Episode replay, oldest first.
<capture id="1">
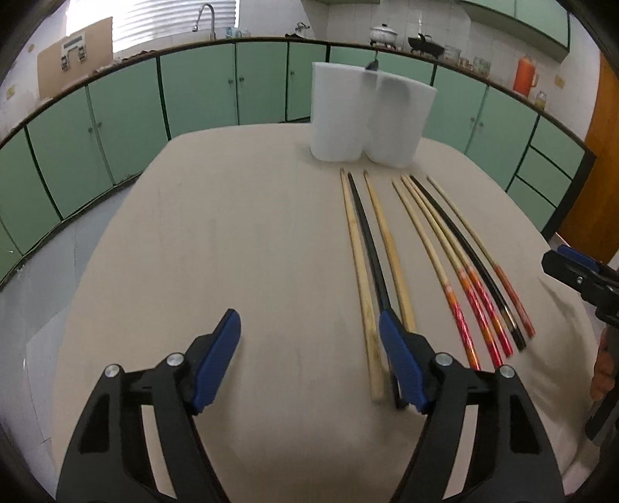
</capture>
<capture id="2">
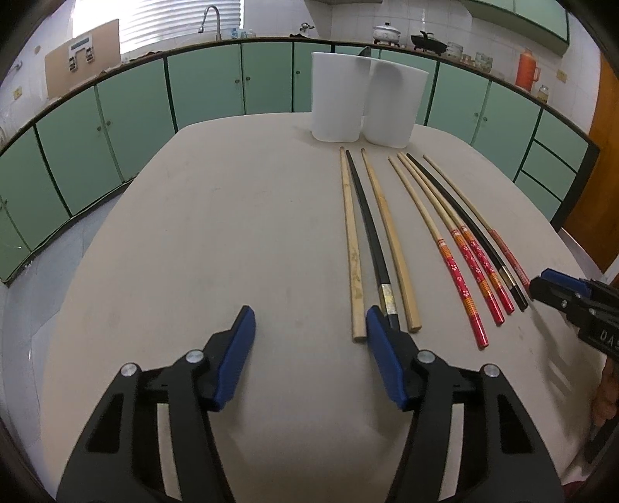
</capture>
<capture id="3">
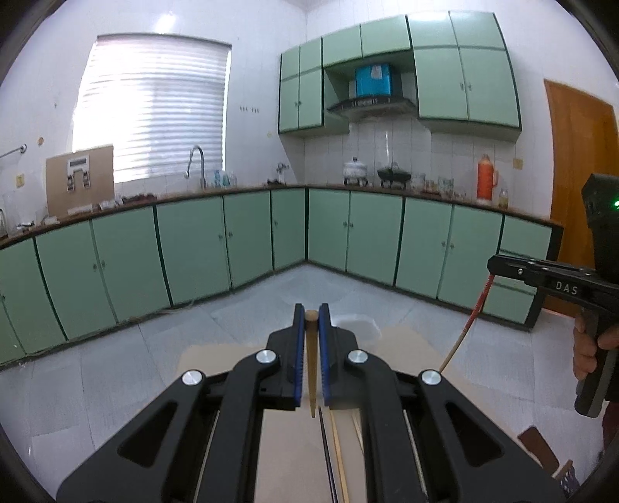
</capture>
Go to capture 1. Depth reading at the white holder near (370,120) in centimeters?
About 24.7 centimeters.
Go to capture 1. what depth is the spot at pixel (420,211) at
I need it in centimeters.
About 22.8 centimeters.
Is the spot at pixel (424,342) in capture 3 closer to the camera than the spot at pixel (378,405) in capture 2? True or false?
False.
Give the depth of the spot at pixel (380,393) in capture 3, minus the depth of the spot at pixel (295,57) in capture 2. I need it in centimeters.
-128.4 centimeters.
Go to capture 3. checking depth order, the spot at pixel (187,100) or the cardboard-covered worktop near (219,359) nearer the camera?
The cardboard-covered worktop near (219,359).
